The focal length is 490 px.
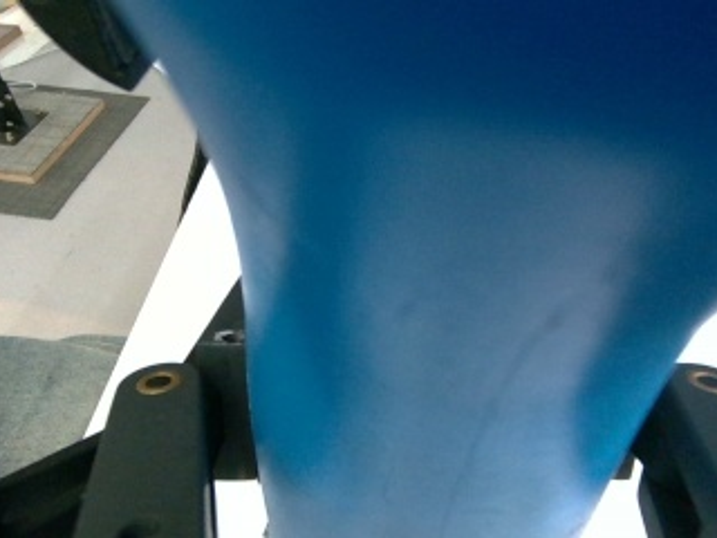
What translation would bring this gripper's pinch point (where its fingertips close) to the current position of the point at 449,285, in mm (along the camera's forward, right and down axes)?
(-63, 1, -7)

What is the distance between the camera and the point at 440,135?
4.0 centimetres

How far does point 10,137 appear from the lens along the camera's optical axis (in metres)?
1.49

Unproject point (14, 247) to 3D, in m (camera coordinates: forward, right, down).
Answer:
(1.187, -0.849, -0.053)

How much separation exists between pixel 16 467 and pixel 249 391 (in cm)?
28.0

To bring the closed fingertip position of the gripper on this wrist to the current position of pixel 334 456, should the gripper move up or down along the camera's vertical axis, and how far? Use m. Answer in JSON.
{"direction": "down", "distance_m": 0.018}

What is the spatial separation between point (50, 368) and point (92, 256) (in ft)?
3.21

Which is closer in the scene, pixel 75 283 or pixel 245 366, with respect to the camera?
pixel 245 366

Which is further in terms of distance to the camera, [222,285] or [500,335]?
[222,285]

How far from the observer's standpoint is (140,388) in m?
0.07

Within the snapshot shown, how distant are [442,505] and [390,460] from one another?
1.3 centimetres

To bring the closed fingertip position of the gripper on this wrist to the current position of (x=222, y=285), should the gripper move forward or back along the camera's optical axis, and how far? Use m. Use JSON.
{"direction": "forward", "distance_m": 0.121}

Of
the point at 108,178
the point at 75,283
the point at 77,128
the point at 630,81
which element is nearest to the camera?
the point at 630,81

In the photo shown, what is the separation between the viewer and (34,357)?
0.32 metres

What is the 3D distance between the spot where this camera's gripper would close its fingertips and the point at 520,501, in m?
0.05

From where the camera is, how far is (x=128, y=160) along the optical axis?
4.751 feet

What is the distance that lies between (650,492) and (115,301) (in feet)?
3.86

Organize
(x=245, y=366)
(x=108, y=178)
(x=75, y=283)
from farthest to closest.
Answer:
1. (x=108, y=178)
2. (x=75, y=283)
3. (x=245, y=366)

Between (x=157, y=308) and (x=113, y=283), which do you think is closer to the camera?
(x=157, y=308)

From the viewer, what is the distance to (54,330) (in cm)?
102.6

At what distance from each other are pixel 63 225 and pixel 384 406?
55.85 inches

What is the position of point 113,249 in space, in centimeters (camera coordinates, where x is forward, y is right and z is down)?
(119.5, -60.6, -4.7)

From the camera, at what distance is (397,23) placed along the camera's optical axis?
35 millimetres

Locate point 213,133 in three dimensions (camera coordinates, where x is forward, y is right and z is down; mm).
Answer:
(47, -14, -13)

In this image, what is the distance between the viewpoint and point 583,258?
0.05 m

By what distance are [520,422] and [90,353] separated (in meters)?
0.34

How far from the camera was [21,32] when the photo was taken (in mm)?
2207
